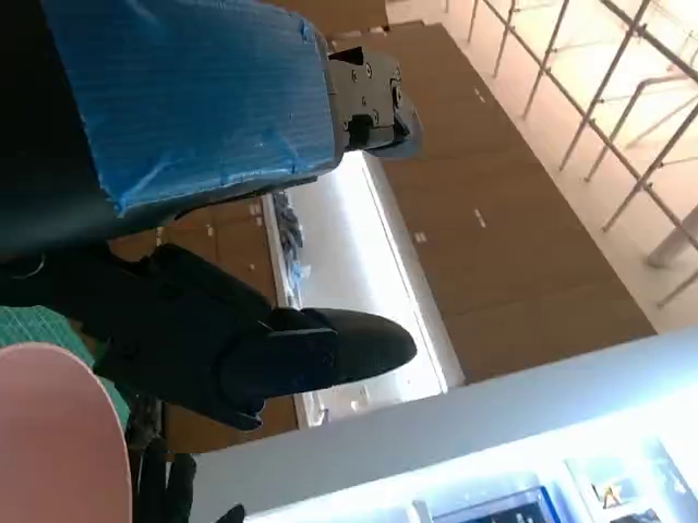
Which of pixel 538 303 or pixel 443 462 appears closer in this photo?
pixel 443 462

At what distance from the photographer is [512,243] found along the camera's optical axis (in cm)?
200.5

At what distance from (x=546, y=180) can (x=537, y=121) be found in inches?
34.59

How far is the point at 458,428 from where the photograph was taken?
0.970 metres

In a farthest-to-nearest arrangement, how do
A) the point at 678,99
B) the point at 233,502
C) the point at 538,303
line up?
the point at 678,99 > the point at 538,303 > the point at 233,502

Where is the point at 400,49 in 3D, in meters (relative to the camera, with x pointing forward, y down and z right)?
(2.941, -1.486, 0.368)

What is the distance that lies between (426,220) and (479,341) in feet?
2.205

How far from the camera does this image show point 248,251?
2.169 meters

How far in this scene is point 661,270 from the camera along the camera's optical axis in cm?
215.7

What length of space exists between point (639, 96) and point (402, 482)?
268.5 cm

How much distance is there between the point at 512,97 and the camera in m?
3.016

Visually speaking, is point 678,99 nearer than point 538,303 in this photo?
No

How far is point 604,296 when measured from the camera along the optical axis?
1814 mm

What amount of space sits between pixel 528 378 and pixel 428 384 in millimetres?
870

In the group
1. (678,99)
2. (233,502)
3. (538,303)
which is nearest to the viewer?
(233,502)

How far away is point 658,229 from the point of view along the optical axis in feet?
7.493

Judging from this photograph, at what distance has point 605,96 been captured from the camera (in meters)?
2.664

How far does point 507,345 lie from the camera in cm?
173.8

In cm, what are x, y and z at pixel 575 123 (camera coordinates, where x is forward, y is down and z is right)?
(277.3, -92.0, 148.8)

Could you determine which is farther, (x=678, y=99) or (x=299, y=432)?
(x=678, y=99)

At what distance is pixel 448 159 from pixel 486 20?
198.5 centimetres

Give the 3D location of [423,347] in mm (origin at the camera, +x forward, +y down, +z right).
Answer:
(1893, 366, 336)

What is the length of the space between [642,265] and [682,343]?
1354 mm
